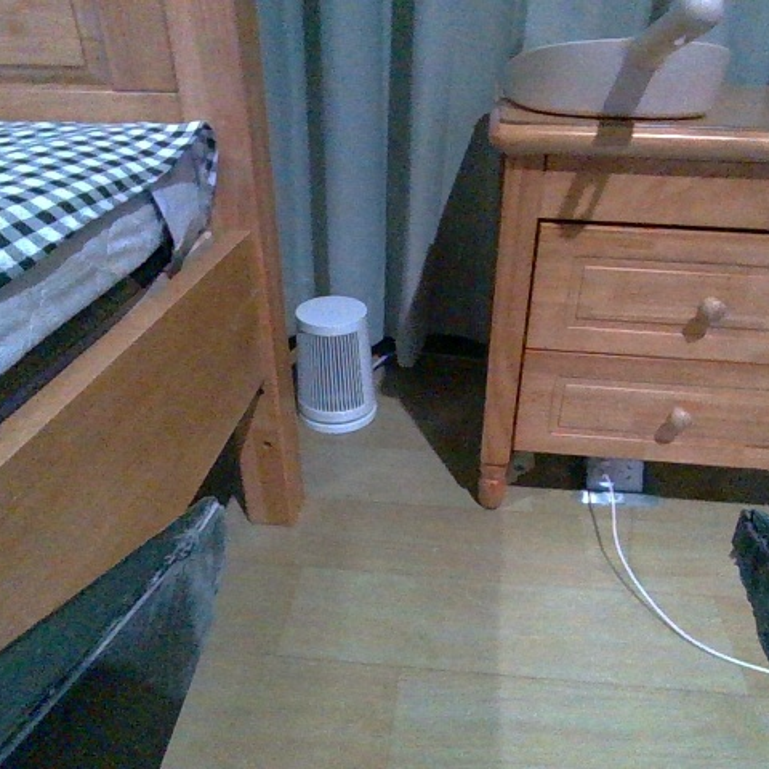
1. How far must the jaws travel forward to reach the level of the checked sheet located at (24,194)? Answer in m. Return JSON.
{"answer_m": 0.286}
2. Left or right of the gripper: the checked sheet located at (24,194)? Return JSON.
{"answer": "left"}
